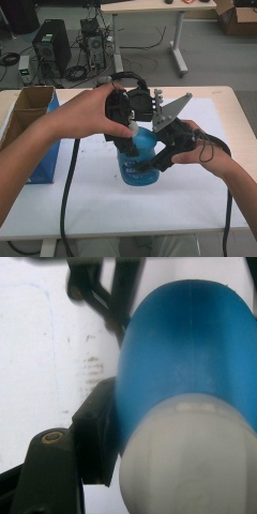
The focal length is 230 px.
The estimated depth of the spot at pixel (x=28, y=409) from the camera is 402 mm.
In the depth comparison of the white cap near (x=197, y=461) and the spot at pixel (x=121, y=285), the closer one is the white cap near (x=197, y=461).
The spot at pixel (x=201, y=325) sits 72 mm from the camera.
